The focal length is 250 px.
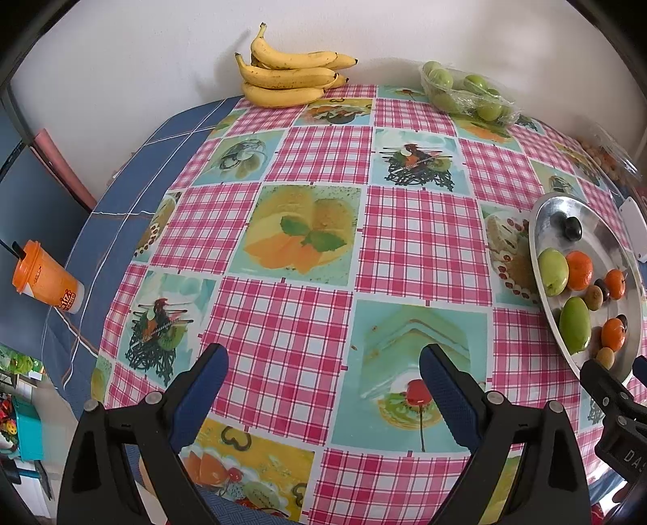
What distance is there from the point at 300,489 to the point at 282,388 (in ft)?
0.269

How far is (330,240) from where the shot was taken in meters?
0.224

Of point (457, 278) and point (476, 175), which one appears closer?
point (457, 278)

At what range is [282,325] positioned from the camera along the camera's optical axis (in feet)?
0.636

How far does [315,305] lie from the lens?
0.198m

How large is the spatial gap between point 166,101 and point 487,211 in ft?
2.522

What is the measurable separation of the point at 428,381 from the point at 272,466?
13.3 centimetres

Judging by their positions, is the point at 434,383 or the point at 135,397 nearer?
the point at 434,383

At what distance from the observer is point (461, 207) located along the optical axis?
220 mm

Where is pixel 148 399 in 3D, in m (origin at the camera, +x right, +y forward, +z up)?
(-0.060, 0.062, -0.042)

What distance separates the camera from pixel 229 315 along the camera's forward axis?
204 millimetres

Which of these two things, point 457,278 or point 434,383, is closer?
point 434,383

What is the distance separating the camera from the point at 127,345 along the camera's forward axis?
0.665 ft

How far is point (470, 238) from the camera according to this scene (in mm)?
204

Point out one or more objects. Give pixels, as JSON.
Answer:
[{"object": "orange cup", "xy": [45, 279]}]

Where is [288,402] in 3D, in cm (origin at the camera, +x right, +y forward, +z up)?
(-2.5, 16.5, -9.2)

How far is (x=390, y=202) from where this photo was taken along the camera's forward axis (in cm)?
23.4

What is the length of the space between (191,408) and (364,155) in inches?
11.61
